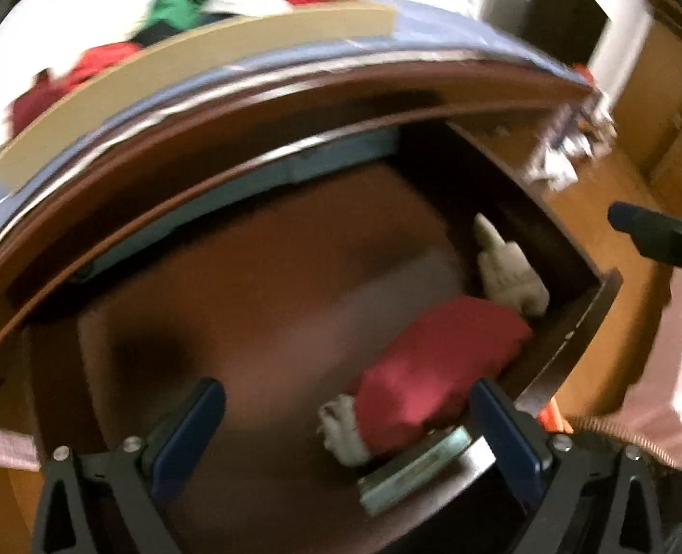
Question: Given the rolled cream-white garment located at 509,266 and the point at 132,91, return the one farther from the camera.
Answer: Looks like the rolled cream-white garment located at 509,266.

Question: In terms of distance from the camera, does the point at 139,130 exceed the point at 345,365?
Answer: no

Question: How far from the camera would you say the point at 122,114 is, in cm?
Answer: 11.4 centimetres.

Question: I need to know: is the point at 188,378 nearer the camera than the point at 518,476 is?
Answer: no

